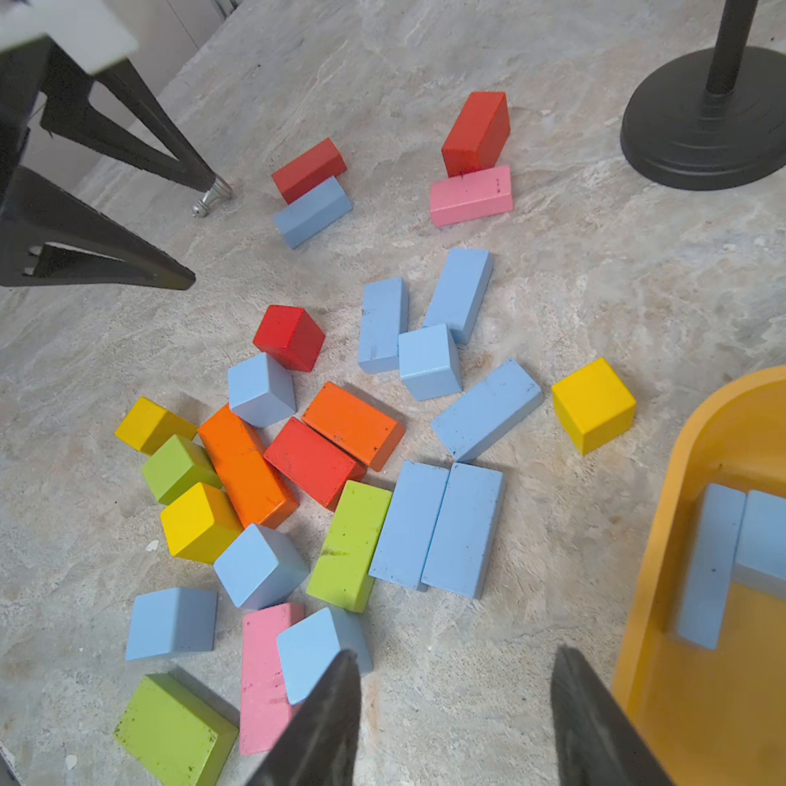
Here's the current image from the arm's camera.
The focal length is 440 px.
In the wrist cam view, is the pink brick seen at 477,194 up or down from where the gripper points, and by how much?
A: 7.8 cm down B: 7.8 cm up
B: 7.8 cm up
Robot, how far forward along the approach axis is the green brick seen at 171,729 from your fingertips?
A: 35.3 cm B: 7.0 cm C: 12.0 cm D: 20.6 cm
B: 7.0 cm
how to center the jaws on the green brick seen at 171,729? left or right, up or down, how much
A: 14.7 cm to the right, then 14.6 cm down B: 14.7 cm to the left, then 14.6 cm up C: 14.7 cm to the right, then 14.6 cm up D: 14.7 cm to the left, then 14.6 cm down
D: 14.7 cm to the left, then 14.6 cm down
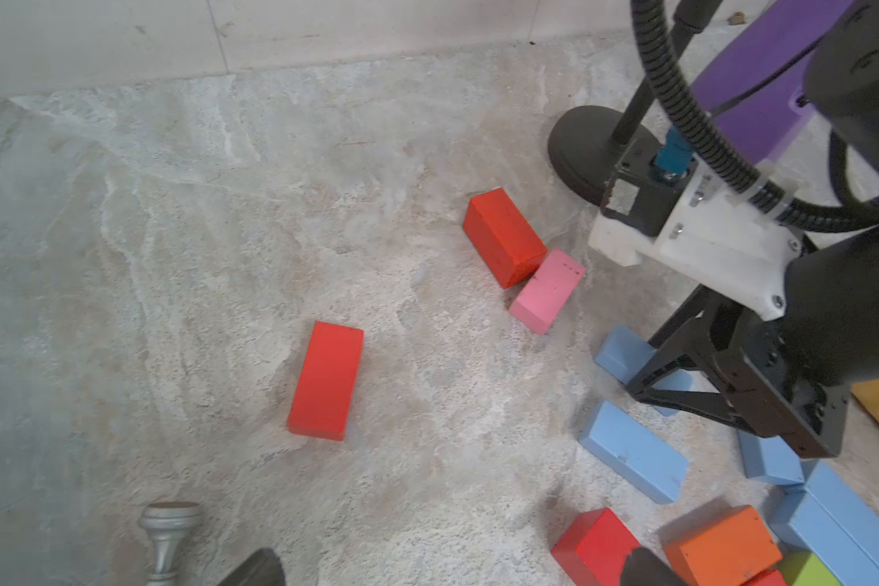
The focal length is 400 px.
Robot, how far forward along the approach axis is the blue block seen at 624,444 from your fingertips?
A: 5.7 cm B: 24.2 cm C: 11.7 cm
C: 11.7 cm
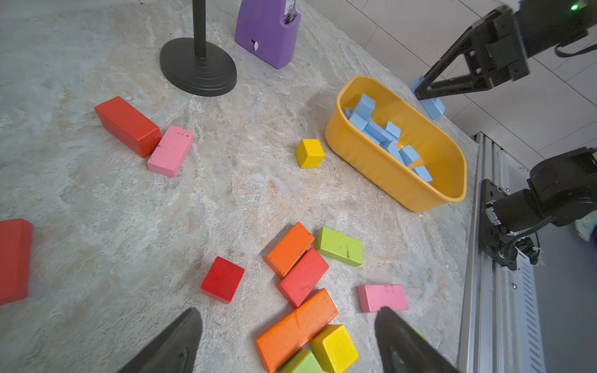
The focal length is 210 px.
Robot, how far forward along the approach axis is the long orange block seen at 283,339 from your fingertips?
A: 5.3 cm B: 24.3 cm C: 11.3 cm
A: 5.3 cm
